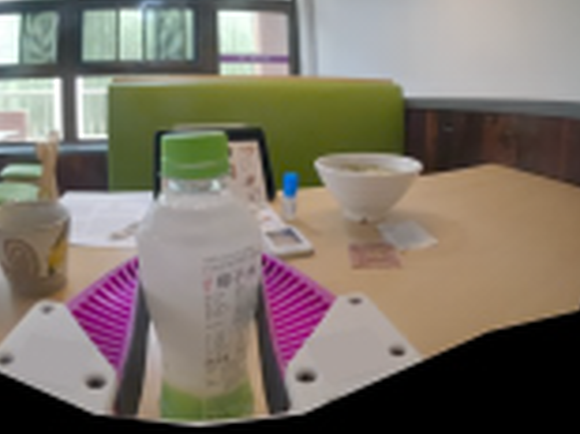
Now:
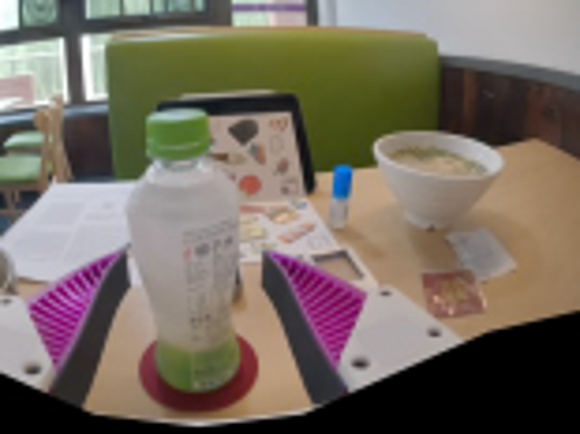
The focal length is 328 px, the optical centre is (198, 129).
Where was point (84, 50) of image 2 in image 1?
[78, 91]
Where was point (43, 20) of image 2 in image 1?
[41, 58]
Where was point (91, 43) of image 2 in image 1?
[85, 85]
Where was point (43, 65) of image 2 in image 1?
[36, 103]
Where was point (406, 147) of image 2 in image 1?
[346, 163]
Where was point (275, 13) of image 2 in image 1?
[260, 63]
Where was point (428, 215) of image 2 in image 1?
[359, 208]
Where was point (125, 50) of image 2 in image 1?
[124, 91]
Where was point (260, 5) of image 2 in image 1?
[246, 56]
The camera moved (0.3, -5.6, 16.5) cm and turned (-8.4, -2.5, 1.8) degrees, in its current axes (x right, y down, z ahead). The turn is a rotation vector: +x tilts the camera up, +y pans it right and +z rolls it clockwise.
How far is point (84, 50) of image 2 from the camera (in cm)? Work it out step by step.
Same point in image 1: (78, 91)
Lens distortion: too large to triangulate
Depth by eye ≈ 276.5 cm
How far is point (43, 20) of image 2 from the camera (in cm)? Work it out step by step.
Same point in image 1: (41, 58)
Lens distortion: too large to triangulate
Depth by eye ≈ 259.8 cm
